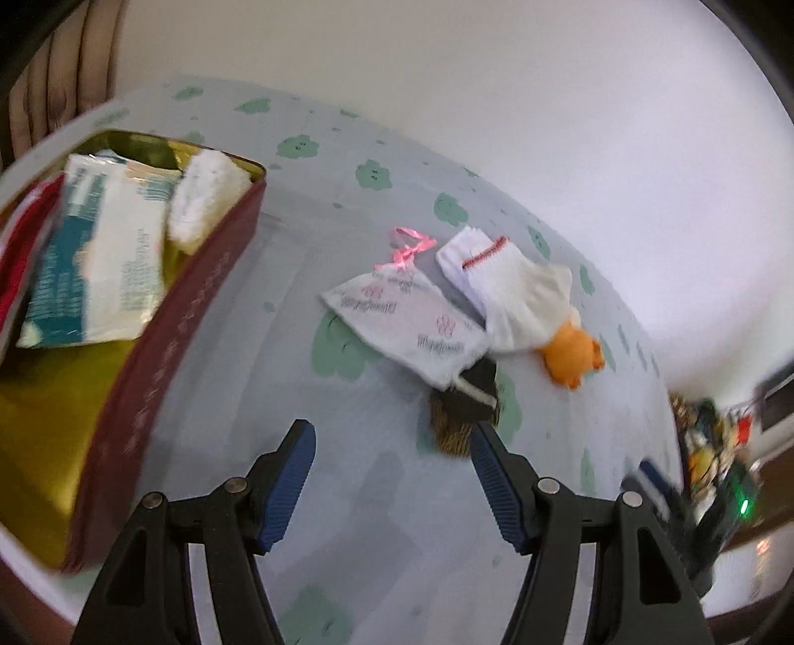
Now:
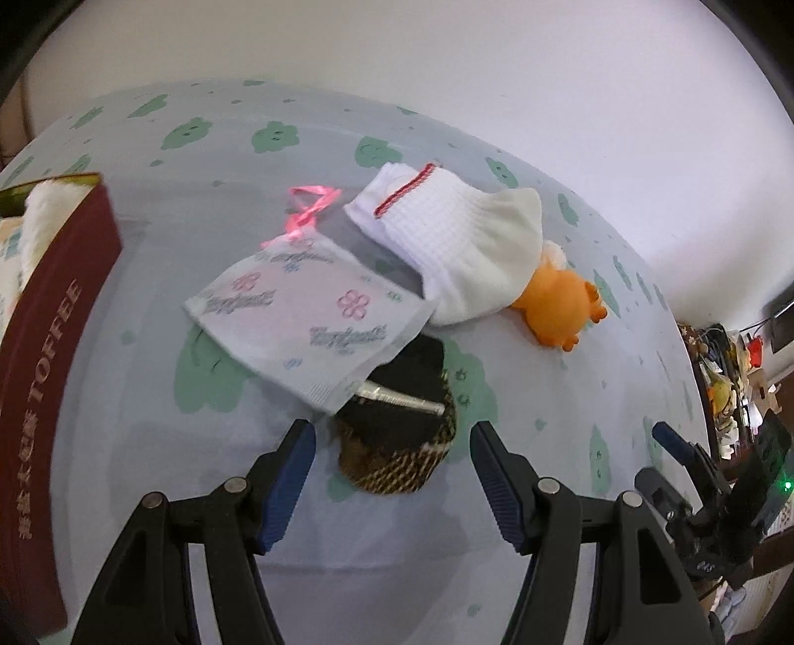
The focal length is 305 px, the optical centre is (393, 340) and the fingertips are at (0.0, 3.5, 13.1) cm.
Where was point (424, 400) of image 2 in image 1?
[486, 397]
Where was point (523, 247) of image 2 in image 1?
[556, 309]
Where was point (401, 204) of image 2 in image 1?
[482, 264]
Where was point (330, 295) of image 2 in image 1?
[430, 316]
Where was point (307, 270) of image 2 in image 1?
[415, 294]
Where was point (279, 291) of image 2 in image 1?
[398, 305]
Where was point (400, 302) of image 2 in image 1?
[471, 330]
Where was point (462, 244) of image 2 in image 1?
[518, 300]
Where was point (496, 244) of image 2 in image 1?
[539, 304]
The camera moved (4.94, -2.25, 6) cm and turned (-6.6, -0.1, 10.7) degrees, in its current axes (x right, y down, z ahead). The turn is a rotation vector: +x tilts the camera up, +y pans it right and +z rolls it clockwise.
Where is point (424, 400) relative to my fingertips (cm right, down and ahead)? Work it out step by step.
Same point in image 1: (486, 397)
Lens distortion: too large to triangulate
Depth by eye ≈ 12.6 cm
Right of the camera = (x − centre x) × depth / focal length = (424 − 393) × 12.6 / 305 = 1.3 cm
Down from the camera = (y − centre y) × depth / focal length = (400 − 340) × 12.6 / 305 = 2.5 cm
From the fingertips = (right, down, depth) − fingertips = (1.3, 2.5, 12.6) − (0.0, 3.5, 13.1) = (1.3, -1.0, -0.5) cm
Between the fingers? maybe
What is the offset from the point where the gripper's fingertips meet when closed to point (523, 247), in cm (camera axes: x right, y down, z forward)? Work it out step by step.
Same point in image 1: (556, 309)
Lens distortion: too large to triangulate
Depth by eye ≈ 14.8 cm
Right of the camera ≈ 7.0 cm
Down from the camera ≈ -5.0 cm
From the fingertips = (right, down, depth) − fingertips = (7.0, -5.0, 14.8) − (0.0, 3.5, 13.1) = (7.0, -8.5, 1.7) cm
Between the fingers? no
